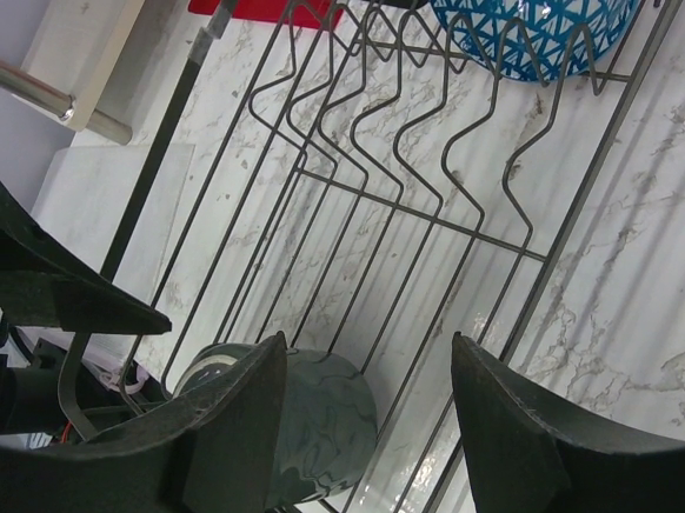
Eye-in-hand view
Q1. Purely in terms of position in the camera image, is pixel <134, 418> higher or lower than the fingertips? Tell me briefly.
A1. In the camera image, pixel <134, 418> appears lower than the fingertips.

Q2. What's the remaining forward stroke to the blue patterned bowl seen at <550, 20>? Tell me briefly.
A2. 21.1 cm more.

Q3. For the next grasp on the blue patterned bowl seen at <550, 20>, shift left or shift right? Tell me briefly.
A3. The blue patterned bowl seen at <550, 20>? right.

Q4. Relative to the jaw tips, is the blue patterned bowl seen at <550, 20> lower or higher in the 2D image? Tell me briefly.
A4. The blue patterned bowl seen at <550, 20> is higher in the 2D image.

